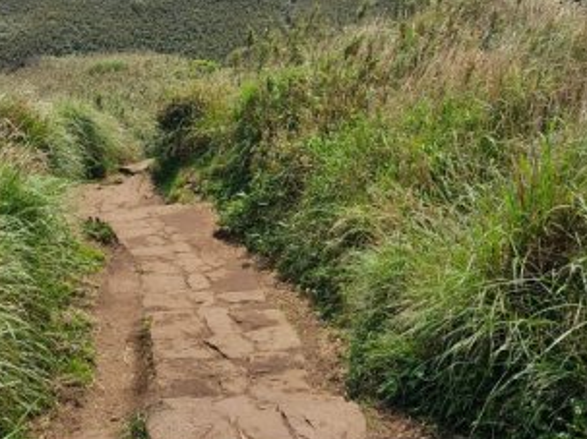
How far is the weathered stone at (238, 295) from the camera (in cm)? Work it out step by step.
Edge pixels: (217, 298), (265, 292)
True size ≈ 31.6 cm
Size in pixels = √((265 − 217)² + (298 − 292)²) = 48 px
Focal length ≈ 790 px
Depth = focal length × true size ÷ size in pixels = 790 × 31.6 ÷ 48 = 520.1 cm
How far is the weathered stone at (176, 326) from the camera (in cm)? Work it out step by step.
Edge pixels: (148, 324), (203, 328)
True size ≈ 31.5 cm
Size in pixels = √((203 − 148)² + (328 − 324)²) = 55 px
Depth = focal length × true size ÷ size in pixels = 790 × 31.5 ÷ 55 = 452.5 cm
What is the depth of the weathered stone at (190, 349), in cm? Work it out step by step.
Edge pixels: (152, 353), (219, 354)
True size ≈ 36.0 cm
Size in pixels = √((219 − 152)² + (354 − 353)²) = 67 px
Depth = focal length × true size ÷ size in pixels = 790 × 36.0 ÷ 67 = 424.5 cm
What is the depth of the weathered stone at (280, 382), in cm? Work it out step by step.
Edge pixels: (248, 388), (313, 386)
True size ≈ 31.7 cm
Size in pixels = √((313 − 248)² + (388 − 386)²) = 65 px
Depth = focal length × true size ÷ size in pixels = 790 × 31.7 ÷ 65 = 385.3 cm
